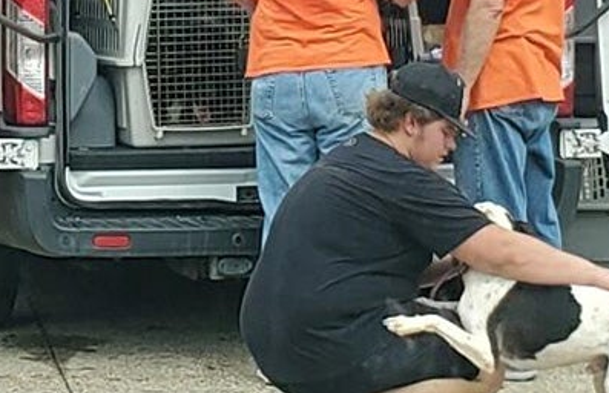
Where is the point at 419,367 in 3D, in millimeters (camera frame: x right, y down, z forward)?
(300, 445, 5925)

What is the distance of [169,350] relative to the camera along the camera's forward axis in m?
7.76

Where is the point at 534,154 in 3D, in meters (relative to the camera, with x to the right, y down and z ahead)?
(0.73, -0.13, 7.22)

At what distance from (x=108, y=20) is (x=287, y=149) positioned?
0.88 m

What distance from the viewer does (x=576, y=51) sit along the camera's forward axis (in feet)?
25.0

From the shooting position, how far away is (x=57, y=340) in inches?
312

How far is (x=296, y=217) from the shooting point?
6.02m

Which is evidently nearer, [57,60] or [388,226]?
[388,226]

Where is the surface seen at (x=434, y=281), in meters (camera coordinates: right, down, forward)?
(0.35, 0.23, 6.15)

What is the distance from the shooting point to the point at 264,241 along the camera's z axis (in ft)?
21.8

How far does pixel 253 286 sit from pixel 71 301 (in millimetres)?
2630

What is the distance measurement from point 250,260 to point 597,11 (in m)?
1.38

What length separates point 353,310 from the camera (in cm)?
596

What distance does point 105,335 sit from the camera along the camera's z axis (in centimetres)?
803

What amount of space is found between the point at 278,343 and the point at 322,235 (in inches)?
12.2

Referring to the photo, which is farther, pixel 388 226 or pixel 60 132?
pixel 60 132

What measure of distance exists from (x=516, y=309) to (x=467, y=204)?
0.98ft

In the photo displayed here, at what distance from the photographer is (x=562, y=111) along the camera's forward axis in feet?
24.4

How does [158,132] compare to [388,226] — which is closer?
[388,226]

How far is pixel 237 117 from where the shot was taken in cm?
758

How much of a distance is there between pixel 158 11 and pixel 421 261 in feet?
5.73
